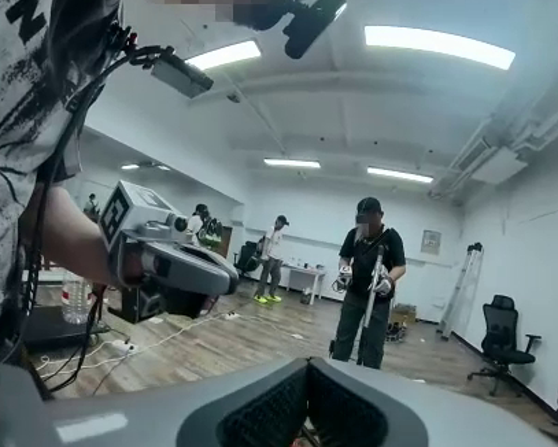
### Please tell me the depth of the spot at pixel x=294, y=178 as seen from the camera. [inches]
236.9

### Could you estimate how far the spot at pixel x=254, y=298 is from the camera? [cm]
417.6

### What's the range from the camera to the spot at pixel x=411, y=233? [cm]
452.5

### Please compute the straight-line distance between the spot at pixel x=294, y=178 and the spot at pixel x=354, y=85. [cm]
351.4

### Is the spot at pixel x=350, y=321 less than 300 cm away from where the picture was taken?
yep

